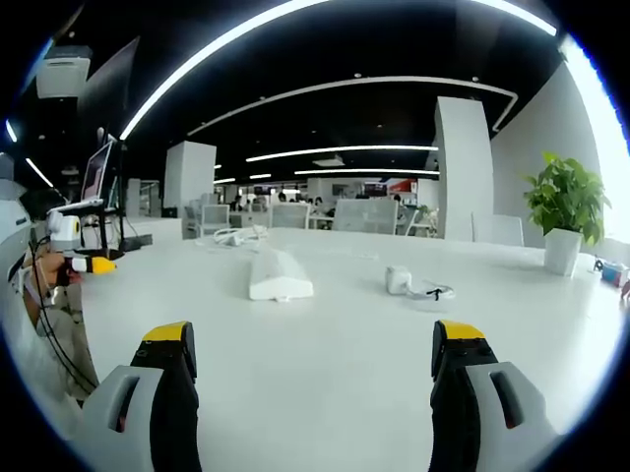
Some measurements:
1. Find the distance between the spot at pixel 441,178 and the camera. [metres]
2.517 metres
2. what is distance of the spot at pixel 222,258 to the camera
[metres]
0.507 metres
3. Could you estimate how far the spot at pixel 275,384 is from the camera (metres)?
0.129 metres
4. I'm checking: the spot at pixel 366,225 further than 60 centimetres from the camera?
yes
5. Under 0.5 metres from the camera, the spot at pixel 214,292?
yes
